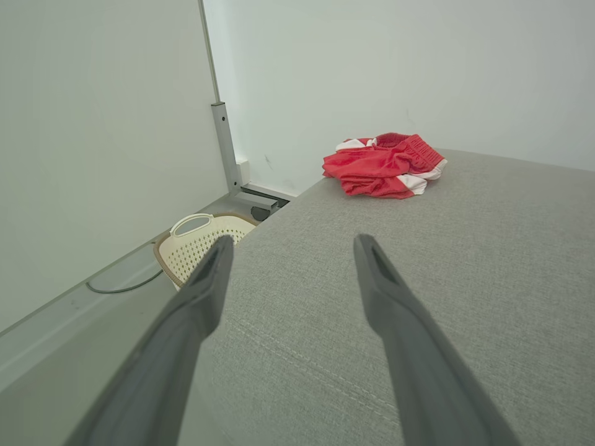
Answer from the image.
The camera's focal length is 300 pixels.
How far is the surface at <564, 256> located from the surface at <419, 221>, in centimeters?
13.1 cm
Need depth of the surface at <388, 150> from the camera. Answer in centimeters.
42.1 cm
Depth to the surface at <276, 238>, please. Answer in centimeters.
36.1 cm
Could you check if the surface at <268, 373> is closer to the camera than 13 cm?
No
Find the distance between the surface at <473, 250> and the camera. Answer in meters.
0.293 m
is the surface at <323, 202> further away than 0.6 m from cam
No
